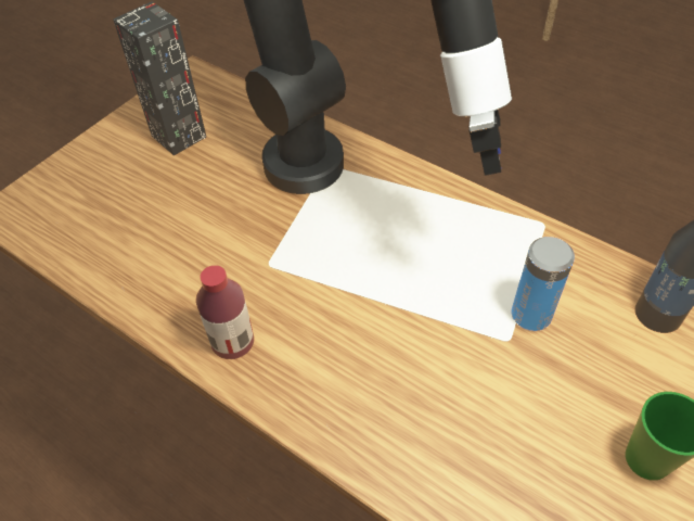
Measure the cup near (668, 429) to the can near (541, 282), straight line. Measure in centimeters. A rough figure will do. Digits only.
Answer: 21
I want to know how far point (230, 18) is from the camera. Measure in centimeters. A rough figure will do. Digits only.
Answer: 272
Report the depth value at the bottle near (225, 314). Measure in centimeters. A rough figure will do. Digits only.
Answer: 79
